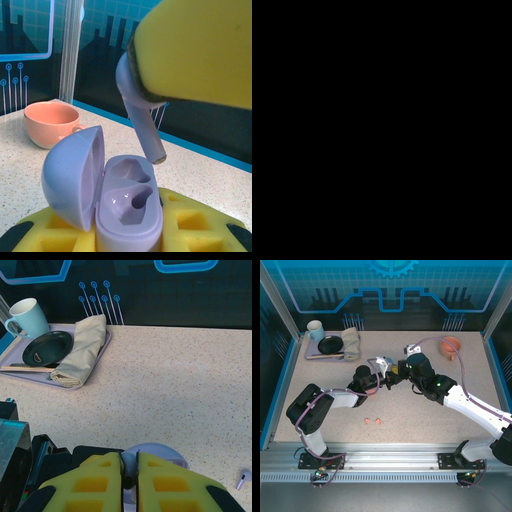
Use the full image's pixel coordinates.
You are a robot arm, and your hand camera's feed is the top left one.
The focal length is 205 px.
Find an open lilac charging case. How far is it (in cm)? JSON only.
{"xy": [127, 209], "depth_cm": 6.6}
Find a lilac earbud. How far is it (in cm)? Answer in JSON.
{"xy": [139, 112], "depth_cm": 5.3}
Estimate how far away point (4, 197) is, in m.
0.32
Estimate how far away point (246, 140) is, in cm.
58.8
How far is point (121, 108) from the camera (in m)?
0.72
